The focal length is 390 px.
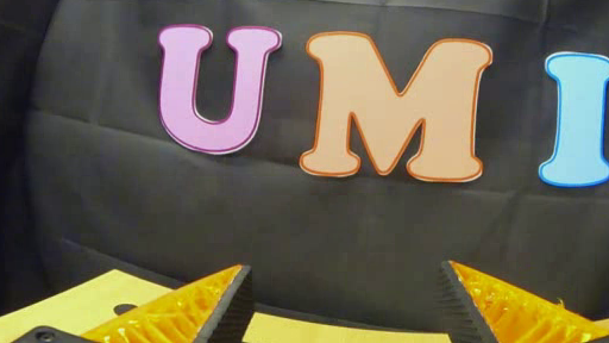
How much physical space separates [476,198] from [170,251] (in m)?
0.628

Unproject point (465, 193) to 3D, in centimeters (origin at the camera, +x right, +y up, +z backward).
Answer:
(28.6, -4.9, -65.9)

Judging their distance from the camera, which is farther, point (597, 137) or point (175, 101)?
point (175, 101)

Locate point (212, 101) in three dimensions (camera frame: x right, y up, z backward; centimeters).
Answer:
(-18.4, 15.3, -75.2)

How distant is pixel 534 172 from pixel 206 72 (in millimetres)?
668

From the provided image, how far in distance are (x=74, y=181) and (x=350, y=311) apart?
0.703m

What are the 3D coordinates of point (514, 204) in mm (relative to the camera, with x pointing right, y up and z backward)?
(377, -76, -639)

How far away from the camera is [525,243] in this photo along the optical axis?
2.092 ft

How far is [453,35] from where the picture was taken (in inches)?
25.23

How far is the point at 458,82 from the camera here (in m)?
0.644

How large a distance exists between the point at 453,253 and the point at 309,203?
0.938ft

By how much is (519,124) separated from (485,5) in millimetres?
266

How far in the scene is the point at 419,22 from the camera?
0.654 metres

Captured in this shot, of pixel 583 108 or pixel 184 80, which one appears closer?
pixel 583 108

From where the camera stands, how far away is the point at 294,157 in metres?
0.724

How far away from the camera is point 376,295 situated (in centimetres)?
70.9

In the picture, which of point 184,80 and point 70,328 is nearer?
point 70,328

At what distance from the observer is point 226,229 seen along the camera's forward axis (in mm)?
765

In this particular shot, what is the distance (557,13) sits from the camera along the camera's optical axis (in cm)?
58.8

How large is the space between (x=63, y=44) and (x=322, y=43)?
2.219 ft

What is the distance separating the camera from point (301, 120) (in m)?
0.715
